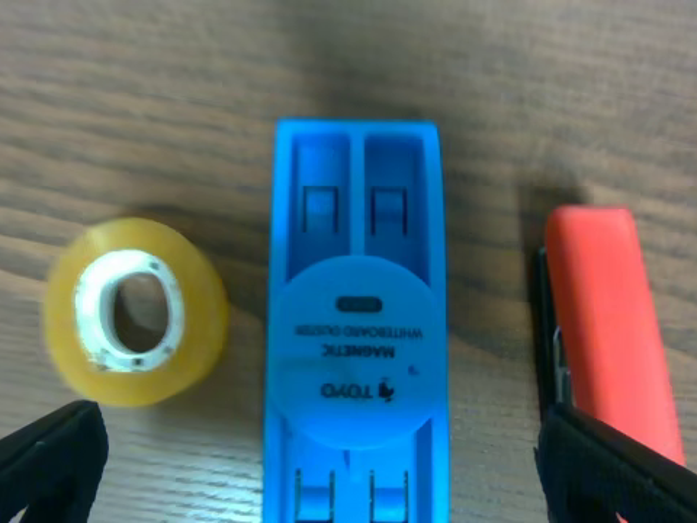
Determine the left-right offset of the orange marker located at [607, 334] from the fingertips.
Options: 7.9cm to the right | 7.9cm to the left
7.9cm to the right
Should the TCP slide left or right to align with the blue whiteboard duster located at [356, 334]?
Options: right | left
right
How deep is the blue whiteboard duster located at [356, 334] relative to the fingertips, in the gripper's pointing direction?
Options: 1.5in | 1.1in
1.5in
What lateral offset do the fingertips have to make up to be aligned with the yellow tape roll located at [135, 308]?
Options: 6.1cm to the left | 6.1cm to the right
6.1cm to the left
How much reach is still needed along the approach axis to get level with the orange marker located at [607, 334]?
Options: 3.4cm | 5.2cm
3.4cm
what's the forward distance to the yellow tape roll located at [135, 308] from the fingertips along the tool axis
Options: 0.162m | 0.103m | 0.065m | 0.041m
0.065m
